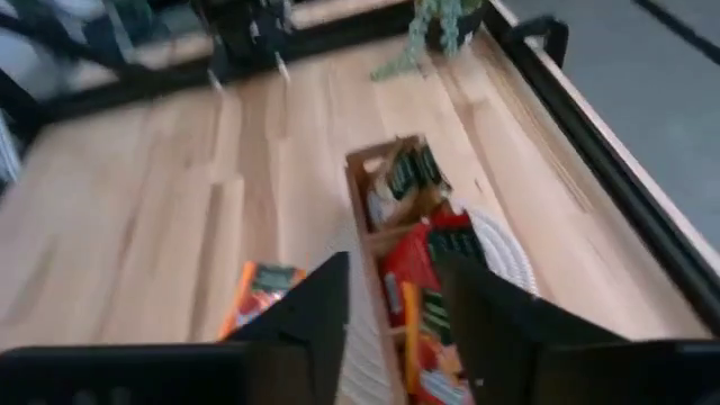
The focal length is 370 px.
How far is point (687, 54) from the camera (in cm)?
159.0
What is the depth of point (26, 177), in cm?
52.8
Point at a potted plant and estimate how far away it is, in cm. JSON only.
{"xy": [448, 18], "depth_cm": 44.9}
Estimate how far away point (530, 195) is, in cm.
35.0
